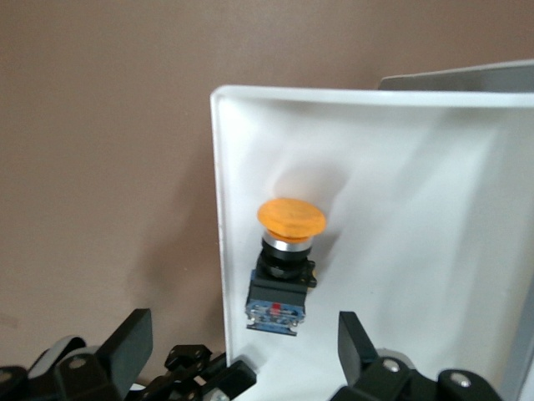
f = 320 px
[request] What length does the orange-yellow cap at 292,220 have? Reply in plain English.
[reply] Tip to tip, the orange-yellow cap at 292,220 measures about 3.5 centimeters.
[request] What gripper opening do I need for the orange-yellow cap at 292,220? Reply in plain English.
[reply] Width-wise, the orange-yellow cap at 292,220 comes in at 2.3 centimeters.
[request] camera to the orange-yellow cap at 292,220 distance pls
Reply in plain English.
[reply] The orange-yellow cap at 292,220 appears at a camera distance of 16.7 centimeters.
